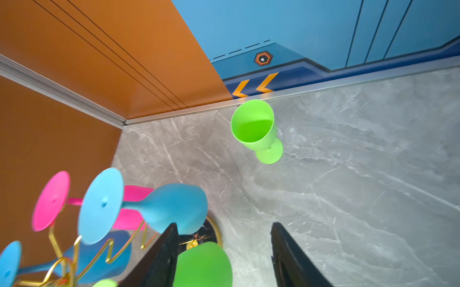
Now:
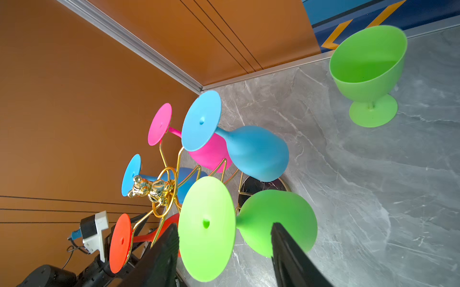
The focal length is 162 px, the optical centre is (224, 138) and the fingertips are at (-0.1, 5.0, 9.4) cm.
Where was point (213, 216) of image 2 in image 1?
out of view
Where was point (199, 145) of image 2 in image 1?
[100, 236]
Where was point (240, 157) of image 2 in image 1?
[156, 223]
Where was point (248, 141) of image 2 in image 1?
[162, 205]
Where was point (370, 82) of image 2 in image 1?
[257, 143]
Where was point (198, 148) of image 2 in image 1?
[99, 240]
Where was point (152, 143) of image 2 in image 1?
[39, 227]
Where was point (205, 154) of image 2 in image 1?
[123, 217]
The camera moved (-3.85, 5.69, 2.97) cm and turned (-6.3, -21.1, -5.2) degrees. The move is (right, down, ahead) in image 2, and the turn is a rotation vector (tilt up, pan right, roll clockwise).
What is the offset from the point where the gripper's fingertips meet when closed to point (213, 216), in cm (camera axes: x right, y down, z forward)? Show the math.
Same point in image 1: out of view, so can't triangulate
Depth ≈ 13.8 cm
Right of the camera ≈ -1.0 cm
Down from the camera ≈ 6.2 cm
From the fingertips = (right, down, depth) - fingertips = (-1.0, 6.2, 13.8) - (-0.1, 5.0, 9.4) = (-0.9, 1.2, 4.4) cm
If I closed now, would that point be between the fingertips? no
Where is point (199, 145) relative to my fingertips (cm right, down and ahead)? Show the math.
Same point in image 1: (100, 236)
Lens distortion: small, but non-square pixels can throw off triangulation
Depth ≈ 18.1 cm
Right of the camera = (x - centre x) × depth / focal length = (199 - 224) × 18.1 / 162 = -2.8 cm
Down from the camera = (y - centre y) × depth / focal length = (145 - 138) × 18.1 / 162 = 0.8 cm
From the fingertips = (right, down, depth) - fingertips = (-2.8, 0.8, 18.1) - (-0.1, 5.0, 9.4) = (-2.7, -4.2, 8.7) cm
If I closed now, would that point be between the fingertips? no
